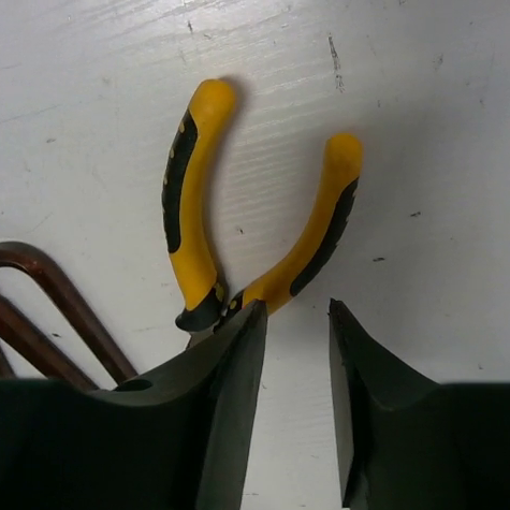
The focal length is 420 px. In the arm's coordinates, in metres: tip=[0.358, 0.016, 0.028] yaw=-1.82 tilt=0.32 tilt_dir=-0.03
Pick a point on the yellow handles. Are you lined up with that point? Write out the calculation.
Yellow handles: pixel (194, 204)
Where the gripper would land: (299, 297)
Offset right in the picture ≈ -0.032 m
Offset up in the picture ≈ 0.037 m
Picture right, in the arm's axes = (cos(yaw), sin(yaw)) = (cos(-1.82), sin(-1.82)) = (-0.247, -0.969)
Picture up, in the arm's axes = (-sin(yaw), cos(yaw)) = (0.969, -0.247)
Move = offset right × picture right + offset up × picture up = -0.032 × (-0.247, -0.969) + 0.037 × (0.969, -0.247) = (0.044, 0.022) m
Target = tip + move = (0.358, 0.016) + (0.044, 0.022) = (0.402, 0.038) m
Length of the move = √(0.044² + 0.022²) = 0.049 m
Lined up (within 0.02 m)? 0.049 ≥ 0.02, so no
